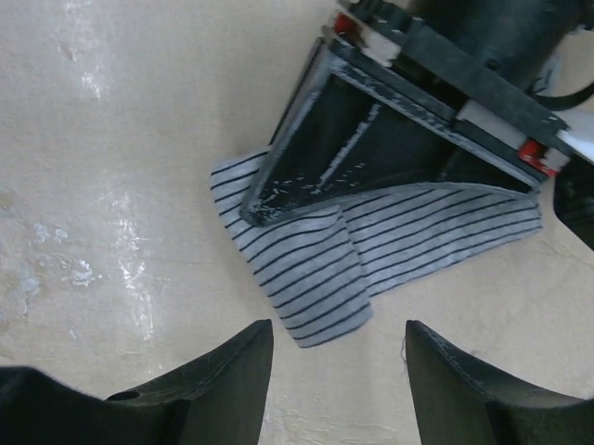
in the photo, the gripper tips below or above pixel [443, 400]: above
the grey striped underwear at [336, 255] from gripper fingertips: 1.9 inches
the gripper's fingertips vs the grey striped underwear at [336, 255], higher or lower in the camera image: lower
